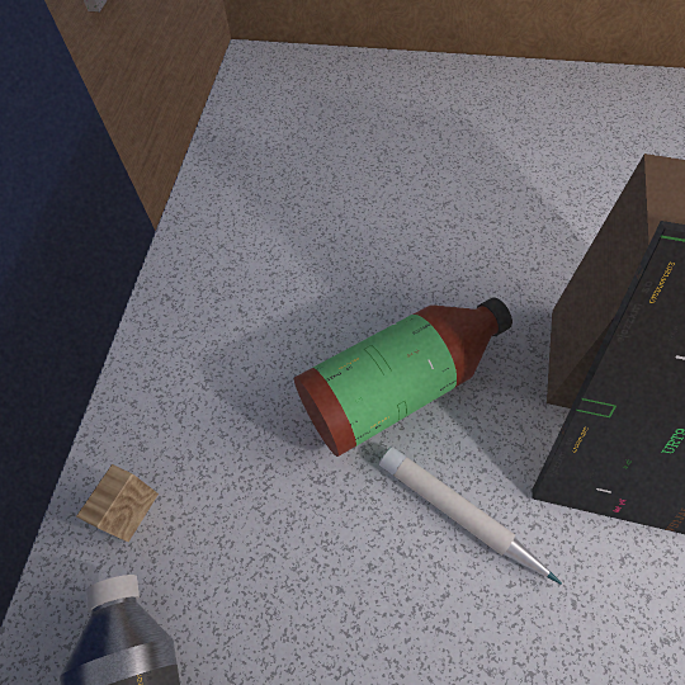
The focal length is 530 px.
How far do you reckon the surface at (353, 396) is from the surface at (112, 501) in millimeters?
about 172 mm
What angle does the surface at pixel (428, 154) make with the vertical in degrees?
about 90 degrees
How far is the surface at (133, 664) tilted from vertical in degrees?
about 57 degrees
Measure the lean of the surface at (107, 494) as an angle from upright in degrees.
about 90 degrees
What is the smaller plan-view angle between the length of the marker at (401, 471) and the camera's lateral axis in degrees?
about 38 degrees
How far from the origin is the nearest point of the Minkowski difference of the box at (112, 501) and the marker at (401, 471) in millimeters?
about 169 mm
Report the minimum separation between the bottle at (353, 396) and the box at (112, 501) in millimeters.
about 127 mm
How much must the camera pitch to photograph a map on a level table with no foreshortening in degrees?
about 30 degrees
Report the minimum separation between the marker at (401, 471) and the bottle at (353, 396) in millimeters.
about 14 mm
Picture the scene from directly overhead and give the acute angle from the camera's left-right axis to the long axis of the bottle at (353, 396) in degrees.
about 31 degrees
